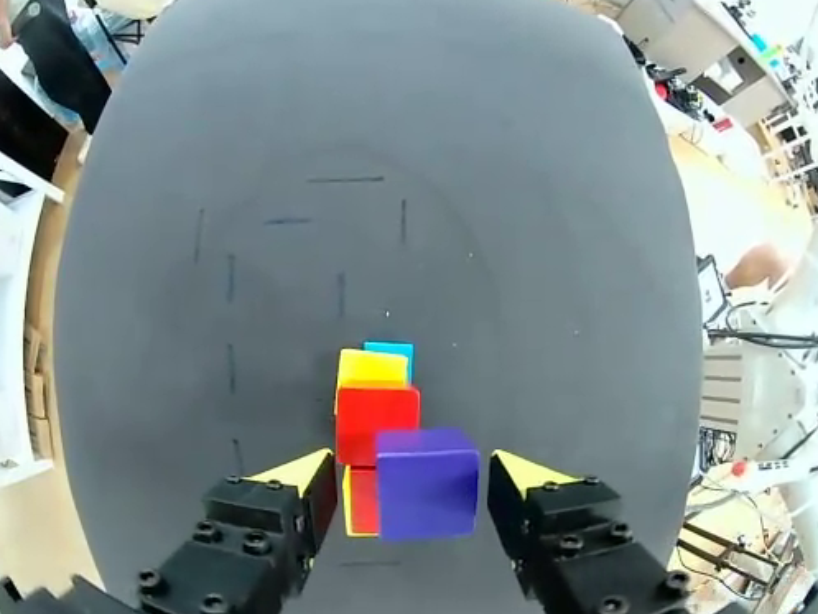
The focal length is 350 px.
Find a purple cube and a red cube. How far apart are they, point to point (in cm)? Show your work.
Purple cube: pixel (425, 466), depth ≈ 9.5 cm
Red cube: pixel (367, 412), depth ≈ 12.5 cm
Offset across the image ≈ 2.2 cm
Depth offset = 12.5 − 9.5 = 3.0 cm
Distance = √(offset across the image² + depth offset²) = √(2.2² + 3.0²) = 3.7 cm
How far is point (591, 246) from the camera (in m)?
0.273
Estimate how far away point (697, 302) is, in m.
0.292
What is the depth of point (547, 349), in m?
0.259
